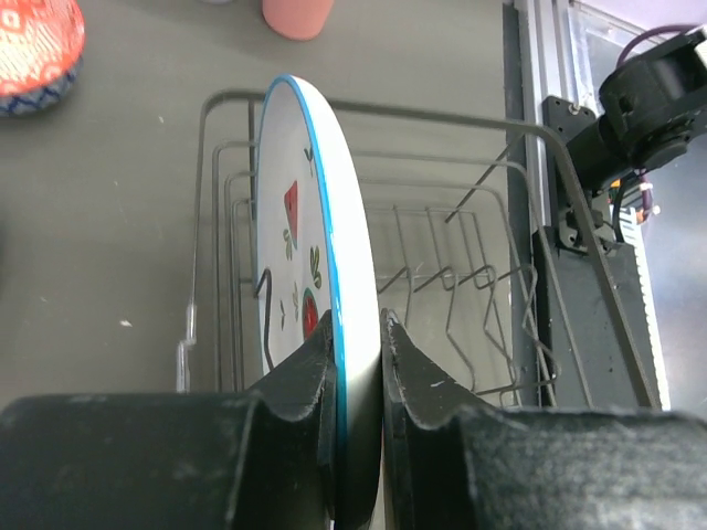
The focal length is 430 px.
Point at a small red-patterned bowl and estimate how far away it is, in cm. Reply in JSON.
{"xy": [42, 38], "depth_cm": 32.0}
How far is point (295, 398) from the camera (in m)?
0.08
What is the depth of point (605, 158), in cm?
41.3
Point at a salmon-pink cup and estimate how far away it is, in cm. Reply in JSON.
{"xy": [295, 19], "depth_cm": 40.1}
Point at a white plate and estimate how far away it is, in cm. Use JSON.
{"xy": [310, 229], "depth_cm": 19.1}
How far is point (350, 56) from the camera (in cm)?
43.9
